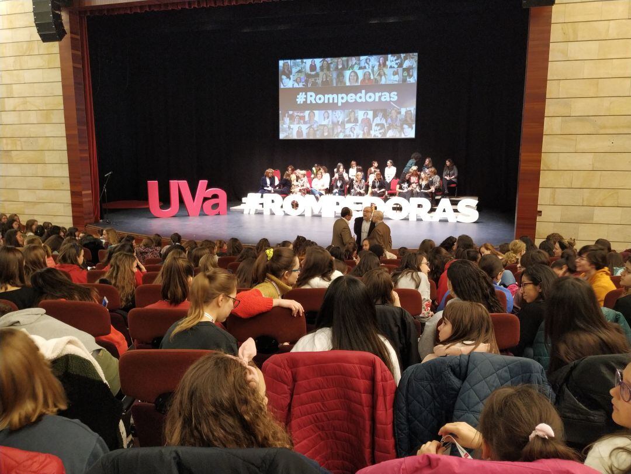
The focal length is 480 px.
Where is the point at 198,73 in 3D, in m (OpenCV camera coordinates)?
(-3.71, -5.19, 15.12)

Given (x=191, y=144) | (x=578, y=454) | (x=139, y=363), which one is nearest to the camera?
(x=578, y=454)

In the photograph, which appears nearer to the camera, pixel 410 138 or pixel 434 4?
pixel 434 4

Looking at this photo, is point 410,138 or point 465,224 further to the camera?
point 410,138

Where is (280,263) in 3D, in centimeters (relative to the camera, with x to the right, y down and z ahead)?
(-24, 19, 334)

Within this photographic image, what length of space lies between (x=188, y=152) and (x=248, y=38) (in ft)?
14.1

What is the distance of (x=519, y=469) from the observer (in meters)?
0.94

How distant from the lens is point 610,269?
457cm

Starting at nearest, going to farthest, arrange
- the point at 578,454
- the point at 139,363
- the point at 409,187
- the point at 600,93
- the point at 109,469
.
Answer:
1. the point at 109,469
2. the point at 578,454
3. the point at 139,363
4. the point at 600,93
5. the point at 409,187

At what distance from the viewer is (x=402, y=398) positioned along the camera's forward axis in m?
1.70

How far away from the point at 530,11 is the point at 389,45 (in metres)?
6.14

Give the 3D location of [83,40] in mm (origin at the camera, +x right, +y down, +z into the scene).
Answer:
(-4862, -4116, 9961)

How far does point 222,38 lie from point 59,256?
36.0 feet

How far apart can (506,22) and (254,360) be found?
12.3 metres

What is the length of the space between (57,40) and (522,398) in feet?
36.6

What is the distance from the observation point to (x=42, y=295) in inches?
122

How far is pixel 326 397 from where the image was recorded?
173 centimetres

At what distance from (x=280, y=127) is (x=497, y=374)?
13689 mm

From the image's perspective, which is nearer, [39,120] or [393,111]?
[39,120]

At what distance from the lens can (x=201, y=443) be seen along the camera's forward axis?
43.3 inches

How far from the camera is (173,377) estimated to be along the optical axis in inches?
79.9

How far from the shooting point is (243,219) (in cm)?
1159

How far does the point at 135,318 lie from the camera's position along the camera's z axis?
2771mm
